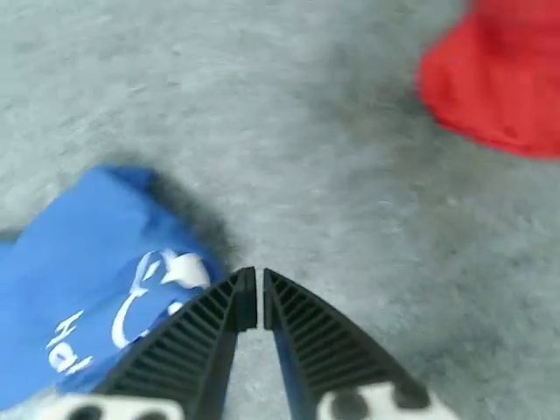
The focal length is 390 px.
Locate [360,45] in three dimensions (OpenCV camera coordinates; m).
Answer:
(0.051, -0.104, 0.249)

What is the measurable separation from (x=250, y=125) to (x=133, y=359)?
0.193m

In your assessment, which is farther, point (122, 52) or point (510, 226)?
point (122, 52)

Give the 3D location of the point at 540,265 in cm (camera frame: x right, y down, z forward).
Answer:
(16.1, 3.4, 24.3)

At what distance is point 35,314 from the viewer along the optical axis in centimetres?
24.4

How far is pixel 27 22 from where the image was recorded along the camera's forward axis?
0.275 metres

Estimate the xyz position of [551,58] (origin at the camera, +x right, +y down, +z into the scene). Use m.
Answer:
(0.159, -0.089, 0.229)

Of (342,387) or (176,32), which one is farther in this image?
(176,32)

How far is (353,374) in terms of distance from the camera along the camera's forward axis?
0.084 metres

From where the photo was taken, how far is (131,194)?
234mm

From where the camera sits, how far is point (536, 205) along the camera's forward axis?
24.2cm

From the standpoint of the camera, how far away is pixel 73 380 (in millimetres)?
268

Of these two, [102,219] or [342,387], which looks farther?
[102,219]

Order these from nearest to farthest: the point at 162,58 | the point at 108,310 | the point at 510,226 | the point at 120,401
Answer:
the point at 120,401, the point at 108,310, the point at 510,226, the point at 162,58

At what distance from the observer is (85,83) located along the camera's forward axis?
0.890ft

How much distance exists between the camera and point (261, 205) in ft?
0.858

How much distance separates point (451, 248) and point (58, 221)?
9.59 inches

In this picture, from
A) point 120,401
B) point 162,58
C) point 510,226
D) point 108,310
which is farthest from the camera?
point 162,58

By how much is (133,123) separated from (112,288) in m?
0.111

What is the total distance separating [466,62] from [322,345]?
213 millimetres

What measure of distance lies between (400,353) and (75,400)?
0.736ft

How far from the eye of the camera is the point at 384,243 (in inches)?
9.97

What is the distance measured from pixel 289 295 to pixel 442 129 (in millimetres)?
178
